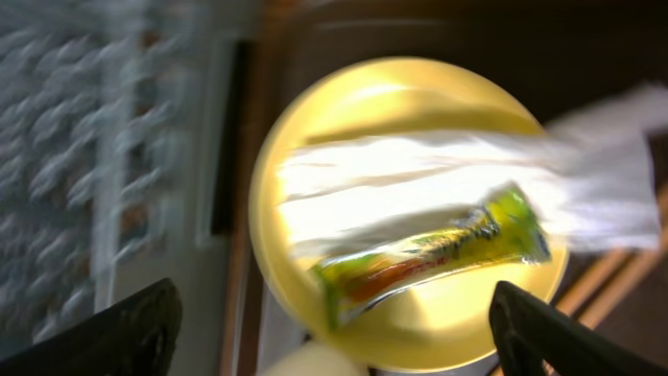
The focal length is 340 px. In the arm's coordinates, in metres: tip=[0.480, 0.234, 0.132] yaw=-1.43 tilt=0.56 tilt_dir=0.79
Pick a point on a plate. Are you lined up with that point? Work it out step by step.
Plate: pixel (423, 333)
Spot straight below the gripper: (397, 247)
Error right in the image ≈ 0.013 m
Error up in the image ≈ -0.057 m
Image right, in the arm's axes = (cos(yaw), sin(yaw)) = (cos(-1.43), sin(-1.43)) = (0.140, -0.990)
Image up, in the arm's axes = (-sin(yaw), cos(yaw)) = (0.990, 0.140)
Move = error right × image right + error up × image up = 0.013 × (0.140, -0.990) + (-0.057) × (0.990, 0.140) = (-0.055, -0.021) m
Goal = tip + move = (0.480, 0.234) + (-0.055, -0.021) = (0.425, 0.213) m
Length of the move = √((-0.055)² + (-0.021)²) = 0.059 m
Lined up (within 0.02 m)? 0.059 ≥ 0.02, so no
